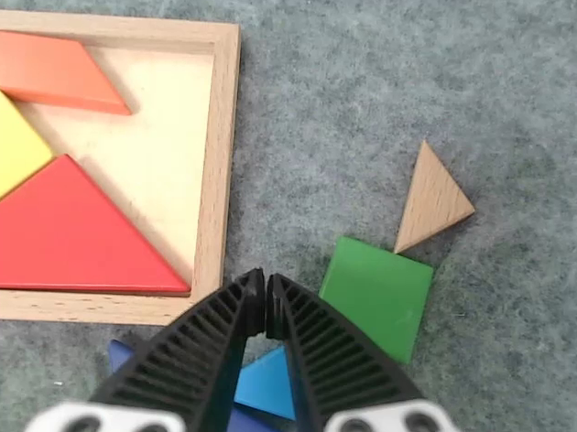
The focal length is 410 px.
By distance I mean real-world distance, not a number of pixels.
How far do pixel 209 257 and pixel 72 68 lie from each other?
93mm

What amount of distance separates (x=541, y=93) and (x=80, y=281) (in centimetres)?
19.9

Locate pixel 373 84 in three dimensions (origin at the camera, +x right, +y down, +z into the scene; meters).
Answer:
(0.037, -0.057, 0.180)

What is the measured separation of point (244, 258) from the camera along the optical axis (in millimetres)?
161

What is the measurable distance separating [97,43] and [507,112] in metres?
0.175

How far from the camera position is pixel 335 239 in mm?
163

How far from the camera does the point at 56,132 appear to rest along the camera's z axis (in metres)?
0.165

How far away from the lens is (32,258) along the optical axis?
0.144 m

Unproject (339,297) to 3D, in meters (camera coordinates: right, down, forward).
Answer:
(0.018, 0.029, 0.147)

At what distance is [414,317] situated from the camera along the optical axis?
0.145 m

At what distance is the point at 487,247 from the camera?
6.42 inches

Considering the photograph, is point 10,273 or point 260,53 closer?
point 10,273

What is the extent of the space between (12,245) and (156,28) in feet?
0.334

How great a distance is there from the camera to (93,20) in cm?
17.3

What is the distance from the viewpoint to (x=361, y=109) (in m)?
0.177

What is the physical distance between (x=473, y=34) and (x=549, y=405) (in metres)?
0.153

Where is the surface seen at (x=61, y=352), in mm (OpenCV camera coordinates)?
(-81, 49, 149)

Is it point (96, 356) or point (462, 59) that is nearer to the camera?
point (96, 356)

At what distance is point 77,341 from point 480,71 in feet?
0.641

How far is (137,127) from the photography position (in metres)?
0.168
